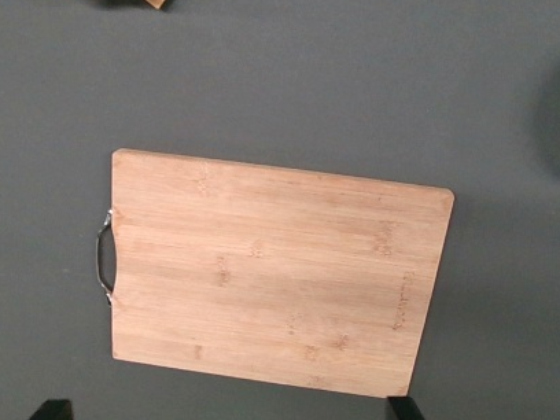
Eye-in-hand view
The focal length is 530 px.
> In the real world, how wide is the board? Answer in a sentence.
The width of the board is 326 millimeters.
> the depth at the board? Answer in a sentence.
The board appears at a camera distance of 545 millimeters.
